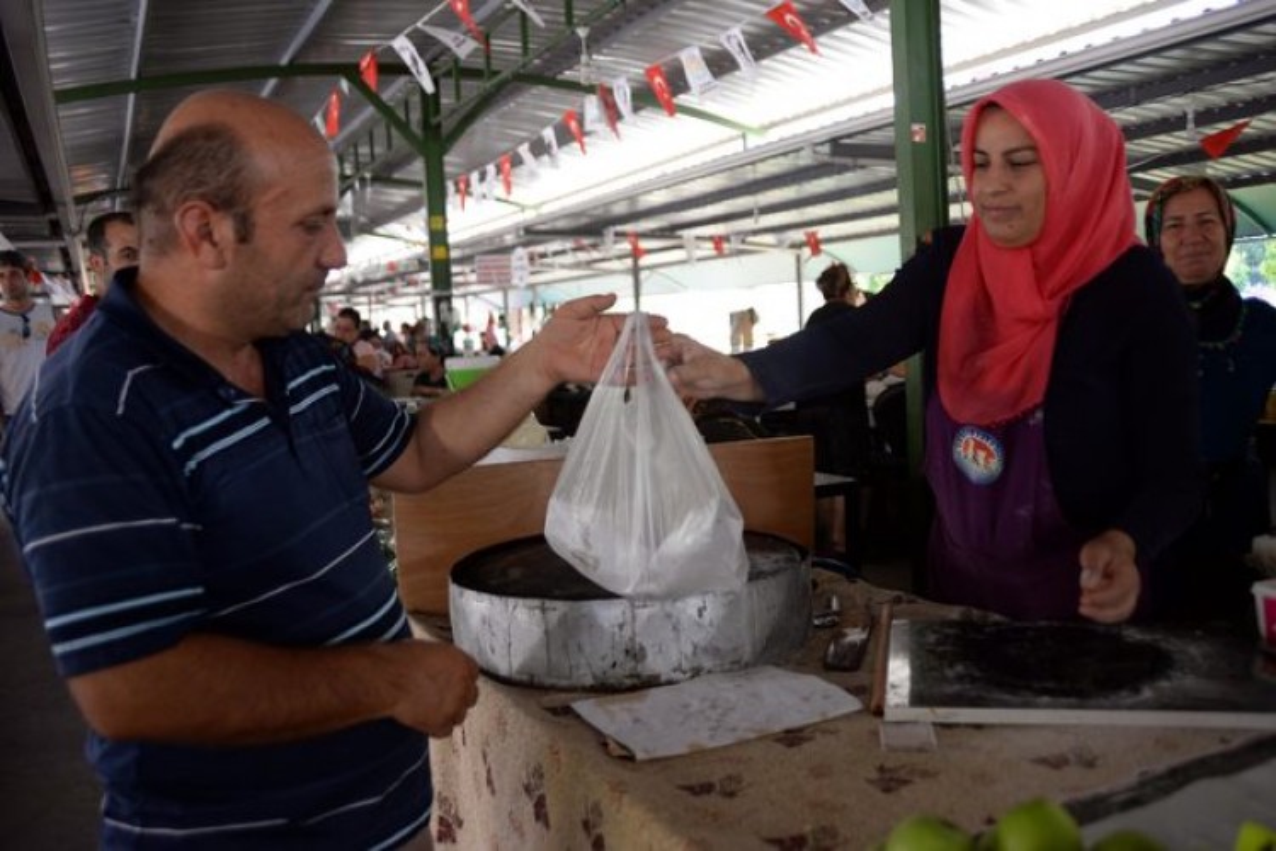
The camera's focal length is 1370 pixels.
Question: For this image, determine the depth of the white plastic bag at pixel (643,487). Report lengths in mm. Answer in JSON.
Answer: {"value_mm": 1723}

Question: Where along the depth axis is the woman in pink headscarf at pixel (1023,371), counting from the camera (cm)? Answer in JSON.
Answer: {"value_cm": 192.5}

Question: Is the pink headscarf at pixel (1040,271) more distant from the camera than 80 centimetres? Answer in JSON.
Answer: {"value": true}

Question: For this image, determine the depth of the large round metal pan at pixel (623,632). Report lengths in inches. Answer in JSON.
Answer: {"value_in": 67.8}

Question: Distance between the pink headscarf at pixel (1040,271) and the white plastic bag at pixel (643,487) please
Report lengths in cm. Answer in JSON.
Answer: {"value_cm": 68.8}

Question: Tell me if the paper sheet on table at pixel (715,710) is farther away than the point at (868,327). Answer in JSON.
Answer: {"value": false}

